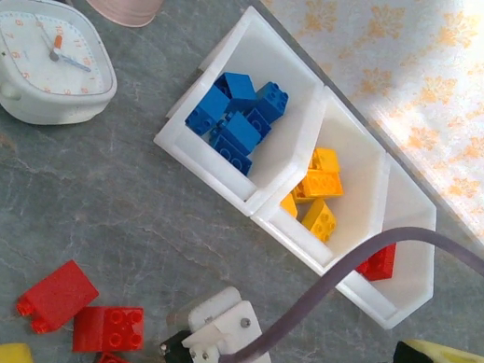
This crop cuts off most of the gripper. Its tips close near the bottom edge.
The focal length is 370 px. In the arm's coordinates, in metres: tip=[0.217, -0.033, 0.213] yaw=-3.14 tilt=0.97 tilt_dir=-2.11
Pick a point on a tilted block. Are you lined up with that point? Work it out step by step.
Tilted block: at (57, 296)
Spot straight below the gripper: (37, 355)
Error right in the picture ≈ 0.001 m
Error up in the picture ≈ 0.037 m
Picture right, in the arm's axes = (cos(yaw), sin(yaw)) = (cos(-3.14), sin(-3.14)) = (-1.000, -0.002)
Picture up, in the arm's axes = (-sin(yaw), cos(yaw)) = (0.002, -1.000)
Move = error right * picture right + error up * picture up = 0.001 * (-1.000, -0.002) + 0.037 * (0.002, -1.000) = (-0.001, -0.037) m
New position = tip + move = (0.217, -0.033) + (-0.001, -0.037) = (0.216, -0.070) m
Length of the move = sqrt((-0.001)^2 + (-0.037)^2) = 0.037 m
Lined up (within 0.02 m)? 0.037 >= 0.02, so no
